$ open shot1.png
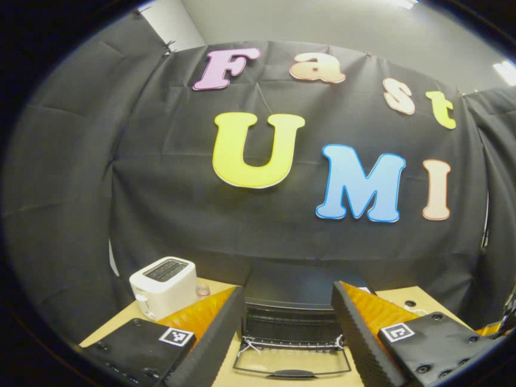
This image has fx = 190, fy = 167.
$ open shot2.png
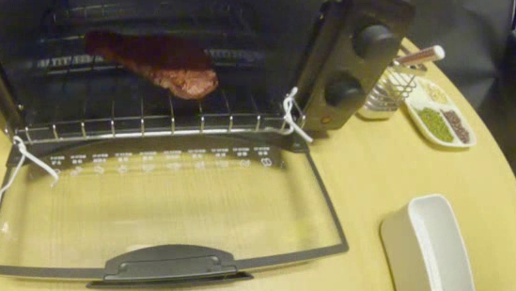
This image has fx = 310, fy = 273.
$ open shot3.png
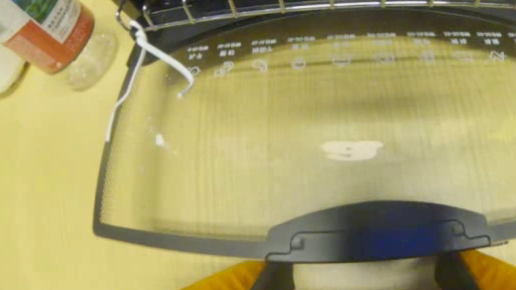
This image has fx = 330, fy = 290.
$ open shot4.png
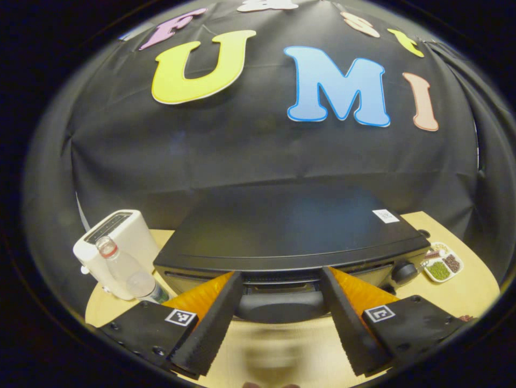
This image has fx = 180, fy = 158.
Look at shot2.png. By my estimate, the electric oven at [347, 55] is 0.229 metres from the camera.
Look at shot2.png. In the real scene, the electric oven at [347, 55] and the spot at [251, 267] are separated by 0.193 metres, point to point.
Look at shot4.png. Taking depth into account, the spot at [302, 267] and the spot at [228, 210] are 0.160 metres apart.
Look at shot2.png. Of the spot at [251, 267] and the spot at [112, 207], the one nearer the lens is the spot at [251, 267].
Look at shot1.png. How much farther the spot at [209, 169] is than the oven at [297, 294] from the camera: 0.315 metres.
